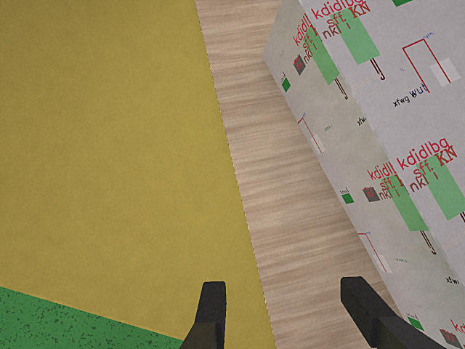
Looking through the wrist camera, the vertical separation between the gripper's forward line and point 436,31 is 115 mm up.
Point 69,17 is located 207 mm from the end effector's fingertips.
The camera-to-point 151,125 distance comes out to 197 mm.
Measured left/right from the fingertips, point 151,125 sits 72 mm to the left.
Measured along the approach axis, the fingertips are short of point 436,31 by 35 mm.
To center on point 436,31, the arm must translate right.
